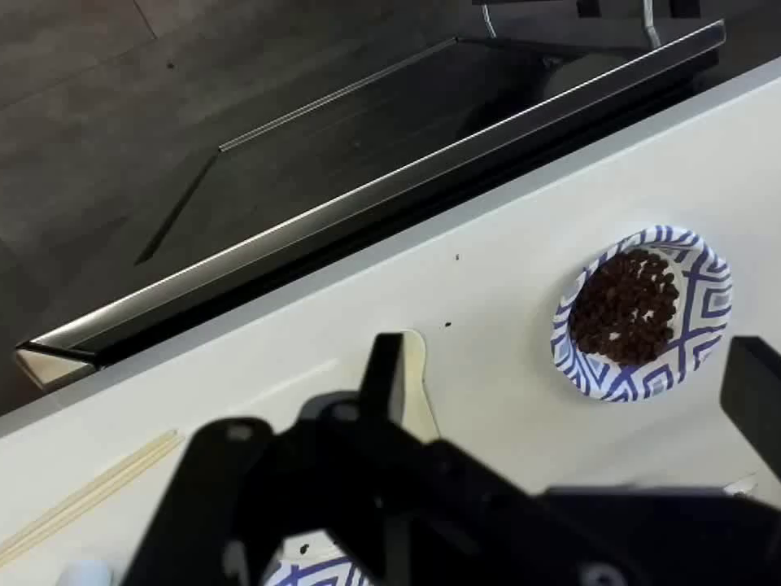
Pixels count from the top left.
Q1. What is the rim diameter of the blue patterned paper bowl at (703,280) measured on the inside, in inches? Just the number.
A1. 5.3

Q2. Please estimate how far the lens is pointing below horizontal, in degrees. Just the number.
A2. 64

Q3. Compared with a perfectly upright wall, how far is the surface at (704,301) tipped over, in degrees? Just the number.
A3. 27

